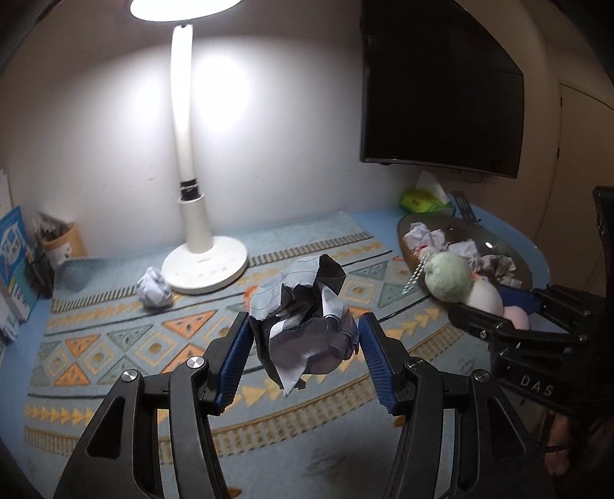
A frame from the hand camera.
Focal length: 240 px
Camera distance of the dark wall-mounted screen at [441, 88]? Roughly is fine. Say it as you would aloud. Three hundred sixty-five millimetres
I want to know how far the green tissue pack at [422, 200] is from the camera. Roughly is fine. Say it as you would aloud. Five hundred fifty-four millimetres
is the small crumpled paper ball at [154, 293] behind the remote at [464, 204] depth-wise No
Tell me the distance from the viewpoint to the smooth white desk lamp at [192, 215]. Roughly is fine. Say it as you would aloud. Three hundred fifty-four millimetres
